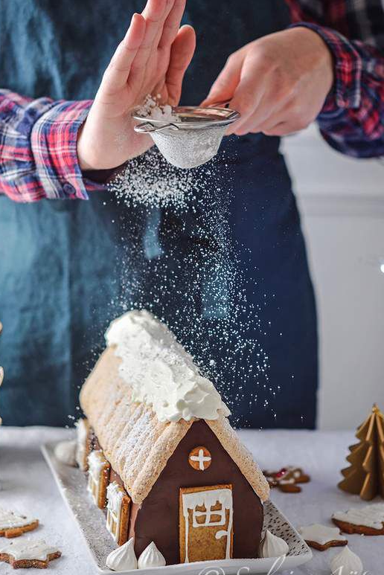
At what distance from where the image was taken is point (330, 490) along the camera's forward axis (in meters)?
0.99

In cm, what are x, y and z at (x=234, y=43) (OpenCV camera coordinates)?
(5, -27, 92)

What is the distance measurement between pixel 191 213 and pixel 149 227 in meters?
0.08

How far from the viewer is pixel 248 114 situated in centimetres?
85

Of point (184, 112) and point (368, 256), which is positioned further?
point (368, 256)

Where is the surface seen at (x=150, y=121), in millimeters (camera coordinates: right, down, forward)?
(-37, -147, 751)

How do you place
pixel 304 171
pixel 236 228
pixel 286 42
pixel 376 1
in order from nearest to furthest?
pixel 236 228, pixel 286 42, pixel 376 1, pixel 304 171

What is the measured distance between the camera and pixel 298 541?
32.2 inches

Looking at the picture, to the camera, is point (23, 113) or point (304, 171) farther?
point (304, 171)

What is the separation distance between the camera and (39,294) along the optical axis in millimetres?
1130

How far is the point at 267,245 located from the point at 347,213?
99 centimetres

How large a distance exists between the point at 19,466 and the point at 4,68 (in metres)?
0.50

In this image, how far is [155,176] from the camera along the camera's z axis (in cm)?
85

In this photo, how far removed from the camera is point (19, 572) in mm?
794

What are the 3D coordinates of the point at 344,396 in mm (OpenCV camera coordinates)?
(311, 222, 1727)

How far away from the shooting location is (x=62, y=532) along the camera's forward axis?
87 centimetres

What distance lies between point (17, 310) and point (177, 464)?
18.1 inches

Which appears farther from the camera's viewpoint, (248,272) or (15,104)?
(15,104)

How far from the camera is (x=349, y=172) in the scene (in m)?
1.72

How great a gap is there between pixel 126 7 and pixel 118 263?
11.2 inches

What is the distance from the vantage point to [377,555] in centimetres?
84

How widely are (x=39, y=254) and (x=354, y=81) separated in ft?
1.51

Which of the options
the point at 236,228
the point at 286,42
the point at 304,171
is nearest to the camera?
the point at 236,228
